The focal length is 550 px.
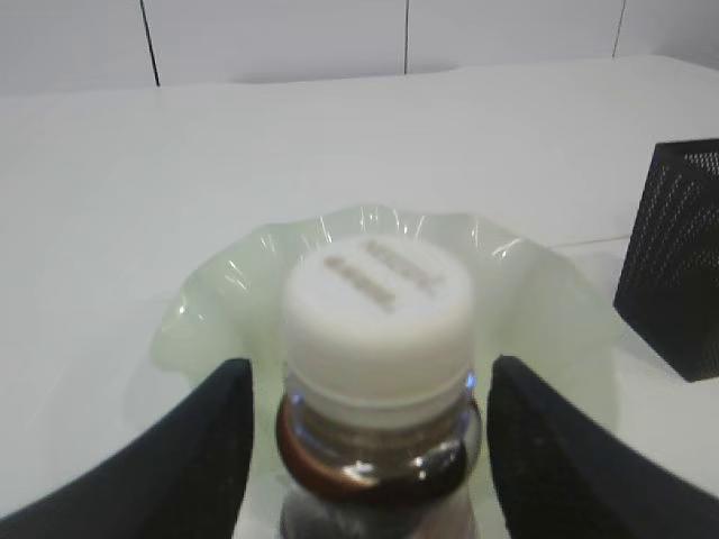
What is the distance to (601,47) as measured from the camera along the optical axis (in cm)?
101.3

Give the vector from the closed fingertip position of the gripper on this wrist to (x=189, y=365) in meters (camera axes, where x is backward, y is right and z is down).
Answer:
(-0.129, -0.079, 0.020)

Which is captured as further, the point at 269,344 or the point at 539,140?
the point at 539,140

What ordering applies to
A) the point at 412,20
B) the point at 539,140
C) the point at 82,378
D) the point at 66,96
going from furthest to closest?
the point at 412,20, the point at 66,96, the point at 539,140, the point at 82,378

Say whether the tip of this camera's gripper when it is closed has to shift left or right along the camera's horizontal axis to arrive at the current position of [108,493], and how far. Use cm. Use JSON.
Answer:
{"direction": "left", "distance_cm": 3.4}

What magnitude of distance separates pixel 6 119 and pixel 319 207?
0.517 m

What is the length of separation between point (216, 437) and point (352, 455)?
0.075 ft

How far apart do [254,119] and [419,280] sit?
688 millimetres

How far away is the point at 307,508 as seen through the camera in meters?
0.095

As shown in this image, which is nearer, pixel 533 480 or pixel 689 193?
pixel 533 480

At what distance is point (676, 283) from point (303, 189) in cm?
33.4

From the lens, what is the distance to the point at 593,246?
17.07 inches

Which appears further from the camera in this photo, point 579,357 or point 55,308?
point 55,308

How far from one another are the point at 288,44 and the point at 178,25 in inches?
6.59

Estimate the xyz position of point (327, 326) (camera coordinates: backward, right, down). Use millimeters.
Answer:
(-81, -5, 11)

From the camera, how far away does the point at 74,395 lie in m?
0.300

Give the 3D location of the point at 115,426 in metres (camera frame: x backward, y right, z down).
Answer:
(-0.281, -0.123, 0.088)

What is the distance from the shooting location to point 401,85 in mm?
886

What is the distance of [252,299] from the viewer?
31.9 cm

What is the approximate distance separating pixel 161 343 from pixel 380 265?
196 mm

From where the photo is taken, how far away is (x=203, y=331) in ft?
0.915

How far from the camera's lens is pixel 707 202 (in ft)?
0.903

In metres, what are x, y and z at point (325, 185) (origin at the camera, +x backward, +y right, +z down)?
(-0.543, -0.034, -0.064)

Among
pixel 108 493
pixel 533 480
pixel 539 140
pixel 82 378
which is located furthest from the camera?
pixel 539 140

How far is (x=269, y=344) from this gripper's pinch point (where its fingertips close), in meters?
0.204

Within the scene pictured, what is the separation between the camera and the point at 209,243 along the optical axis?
44.6cm

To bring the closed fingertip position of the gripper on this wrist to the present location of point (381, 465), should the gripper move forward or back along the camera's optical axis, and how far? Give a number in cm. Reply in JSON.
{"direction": "back", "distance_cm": 3.3}
